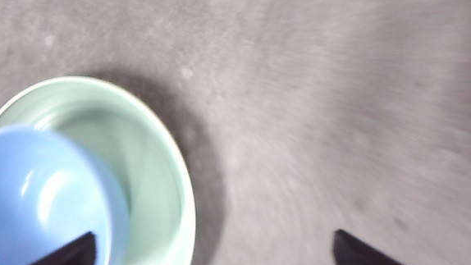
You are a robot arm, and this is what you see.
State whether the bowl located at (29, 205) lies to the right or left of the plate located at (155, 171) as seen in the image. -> left
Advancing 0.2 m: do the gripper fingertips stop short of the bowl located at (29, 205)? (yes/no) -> no
